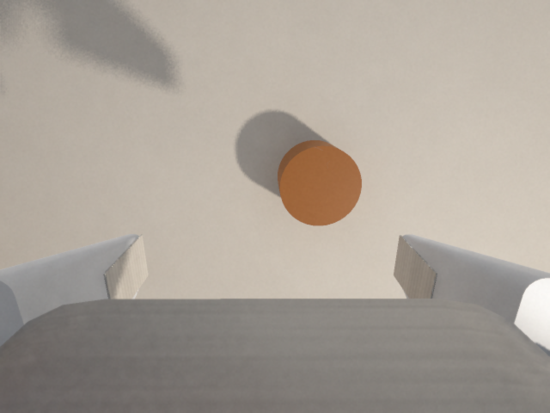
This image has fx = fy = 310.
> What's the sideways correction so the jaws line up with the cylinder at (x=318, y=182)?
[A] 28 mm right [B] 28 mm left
A
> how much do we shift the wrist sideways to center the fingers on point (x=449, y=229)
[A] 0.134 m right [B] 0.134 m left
A
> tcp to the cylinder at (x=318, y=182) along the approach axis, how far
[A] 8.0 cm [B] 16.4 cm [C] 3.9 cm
A
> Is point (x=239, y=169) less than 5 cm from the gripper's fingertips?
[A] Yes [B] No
B
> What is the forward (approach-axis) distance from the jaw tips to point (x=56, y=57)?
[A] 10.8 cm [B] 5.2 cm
A
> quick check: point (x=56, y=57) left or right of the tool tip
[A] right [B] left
B
